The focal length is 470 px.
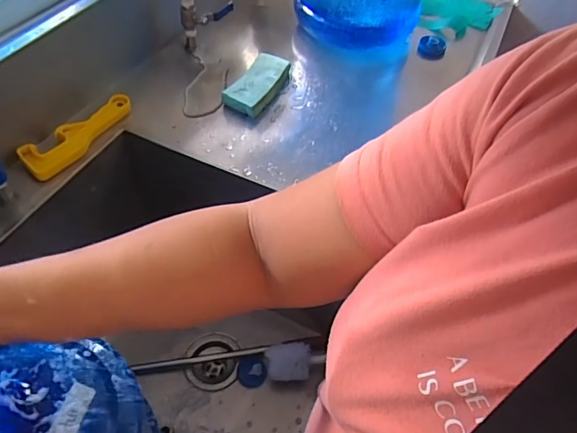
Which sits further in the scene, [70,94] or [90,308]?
[70,94]

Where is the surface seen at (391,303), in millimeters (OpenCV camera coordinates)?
(55, 47, 249)

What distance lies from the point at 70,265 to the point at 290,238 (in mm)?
160

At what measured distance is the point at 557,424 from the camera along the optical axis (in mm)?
178

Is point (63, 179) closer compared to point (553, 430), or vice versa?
point (553, 430)

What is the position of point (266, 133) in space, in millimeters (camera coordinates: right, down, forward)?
(-37, -139, 777)

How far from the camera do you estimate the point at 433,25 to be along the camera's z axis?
39.99 inches

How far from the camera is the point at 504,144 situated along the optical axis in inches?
8.54

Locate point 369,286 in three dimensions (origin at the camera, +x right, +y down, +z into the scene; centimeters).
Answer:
(4.8, 4.2, 27.6)

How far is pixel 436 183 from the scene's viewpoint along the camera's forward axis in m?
0.25

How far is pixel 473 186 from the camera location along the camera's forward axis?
0.24 m

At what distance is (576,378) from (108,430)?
49.7 cm

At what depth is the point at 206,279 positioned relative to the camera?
330 mm

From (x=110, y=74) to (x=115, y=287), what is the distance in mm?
609

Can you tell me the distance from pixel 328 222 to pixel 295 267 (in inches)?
1.80

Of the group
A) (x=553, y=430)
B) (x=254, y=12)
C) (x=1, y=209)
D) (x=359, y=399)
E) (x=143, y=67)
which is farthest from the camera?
(x=254, y=12)

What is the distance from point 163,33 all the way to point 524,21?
81.5 centimetres

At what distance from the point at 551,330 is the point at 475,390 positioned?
0.04 metres

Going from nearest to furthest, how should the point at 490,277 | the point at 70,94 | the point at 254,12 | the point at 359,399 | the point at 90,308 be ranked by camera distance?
1. the point at 490,277
2. the point at 359,399
3. the point at 90,308
4. the point at 70,94
5. the point at 254,12

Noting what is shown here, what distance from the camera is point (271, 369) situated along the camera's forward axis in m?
0.89

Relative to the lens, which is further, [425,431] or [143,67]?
[143,67]

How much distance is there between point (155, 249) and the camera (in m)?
0.34

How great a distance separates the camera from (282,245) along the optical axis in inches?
12.78
